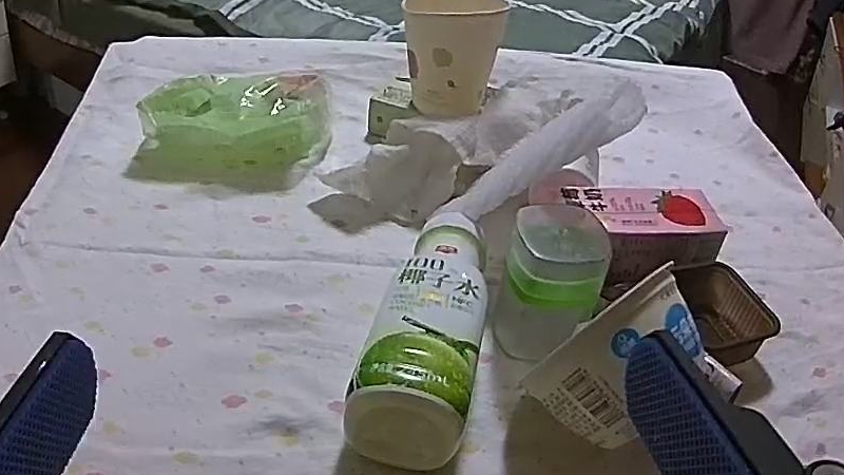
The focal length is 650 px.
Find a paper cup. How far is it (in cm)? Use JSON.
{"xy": [453, 50], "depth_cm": 46.0}
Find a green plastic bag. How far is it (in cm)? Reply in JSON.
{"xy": [242, 124], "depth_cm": 47.8}
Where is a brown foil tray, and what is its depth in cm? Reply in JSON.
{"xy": [727, 314], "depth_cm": 33.8}
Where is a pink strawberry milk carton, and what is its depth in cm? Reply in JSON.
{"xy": [653, 219], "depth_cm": 37.1}
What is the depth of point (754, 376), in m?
0.307
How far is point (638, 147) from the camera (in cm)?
52.2
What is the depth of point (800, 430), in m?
0.271
